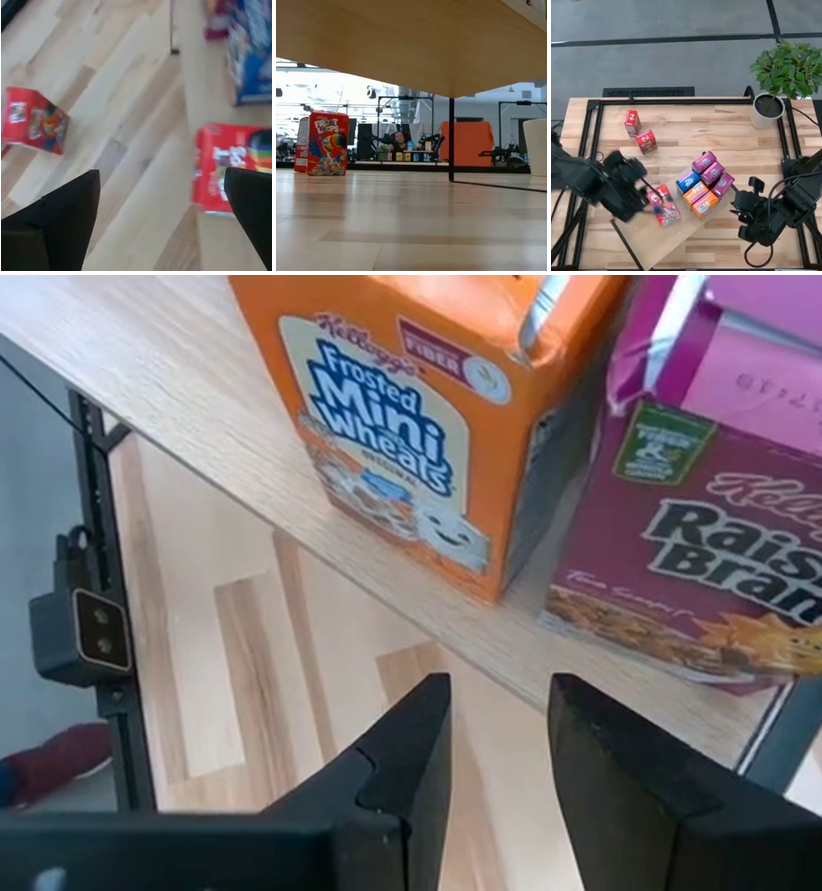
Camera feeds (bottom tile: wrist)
Distance of the magenta box located at (763, 527) from the lens?
10.0 cm.

Left of the end effector or right of it, where's the magenta box located at (763, 527)?
Right.

How much distance separates the camera from the orange box located at (407, 401)?
11.8 cm.

Relative to the hand, does the orange box located at (407, 401) fall on the left or right?
Left.

